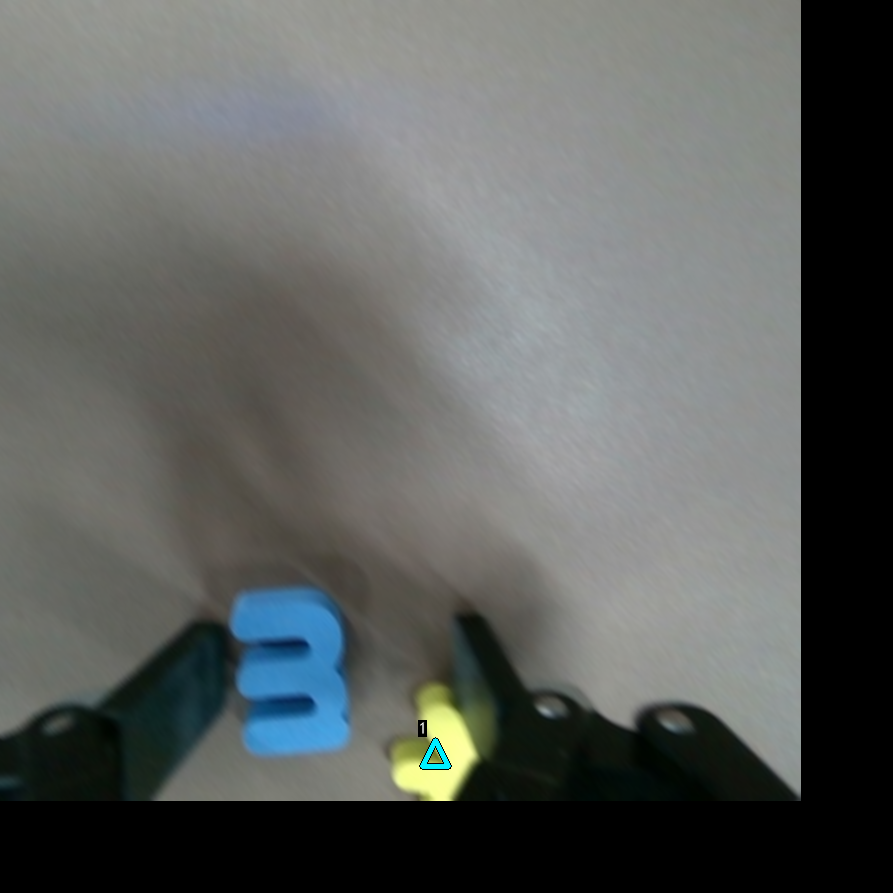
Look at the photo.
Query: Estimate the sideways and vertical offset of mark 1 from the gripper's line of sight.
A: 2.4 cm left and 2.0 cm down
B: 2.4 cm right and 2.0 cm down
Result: B
